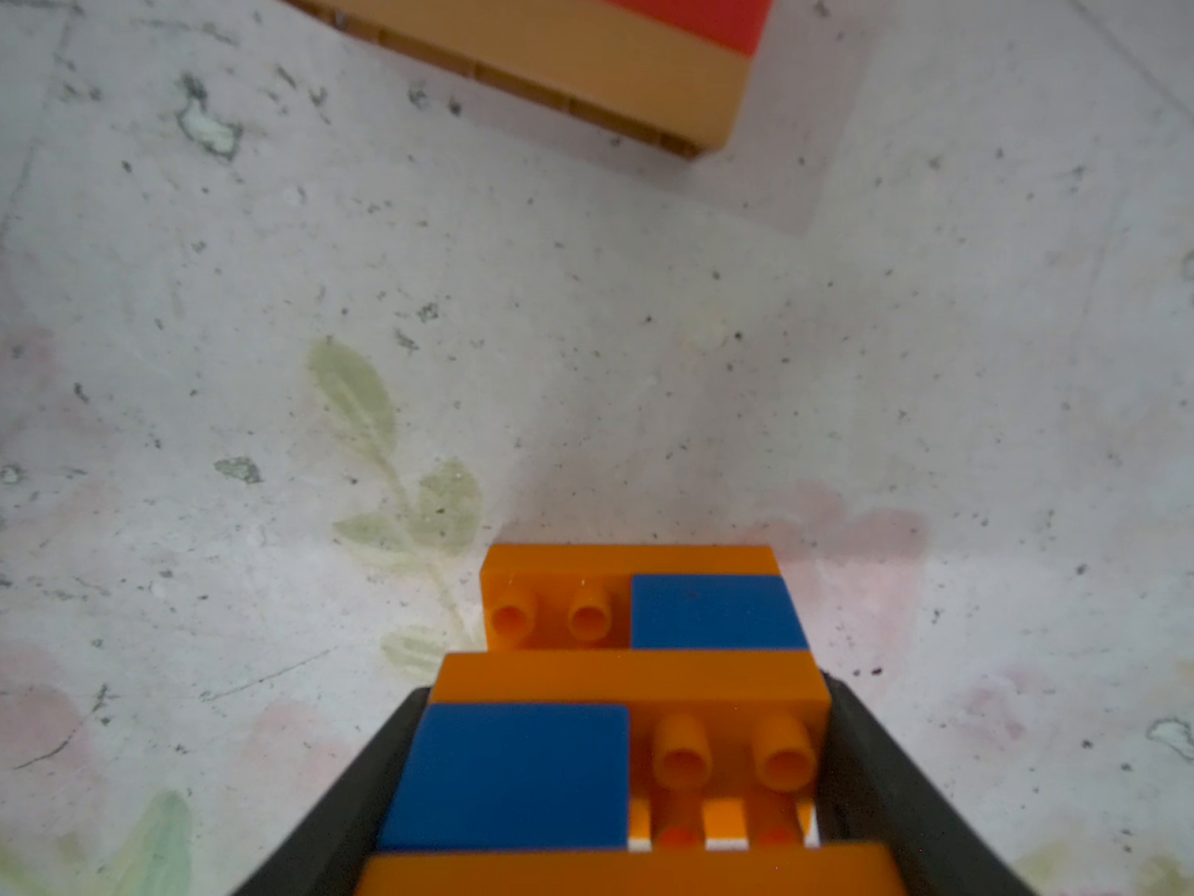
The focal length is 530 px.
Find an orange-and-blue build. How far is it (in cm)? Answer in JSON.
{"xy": [614, 762], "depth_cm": 7.4}
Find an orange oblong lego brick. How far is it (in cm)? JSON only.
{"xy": [845, 867], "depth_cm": 6.0}
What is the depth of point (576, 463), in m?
0.114
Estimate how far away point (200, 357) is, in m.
0.108
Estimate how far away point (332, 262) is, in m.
0.101
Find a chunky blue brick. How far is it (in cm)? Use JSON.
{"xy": [514, 779], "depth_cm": 7.2}
